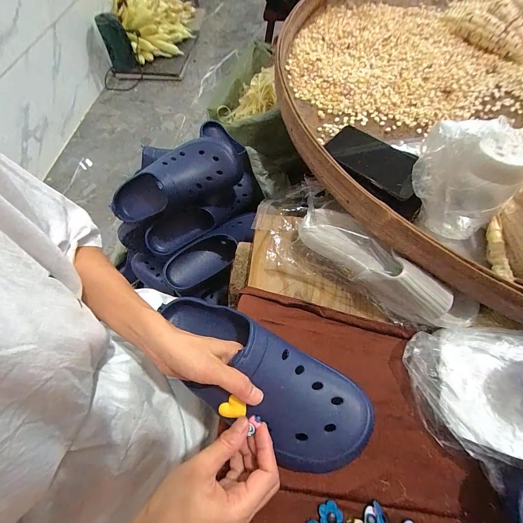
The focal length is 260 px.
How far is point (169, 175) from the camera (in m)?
0.507
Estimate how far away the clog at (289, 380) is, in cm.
30.5
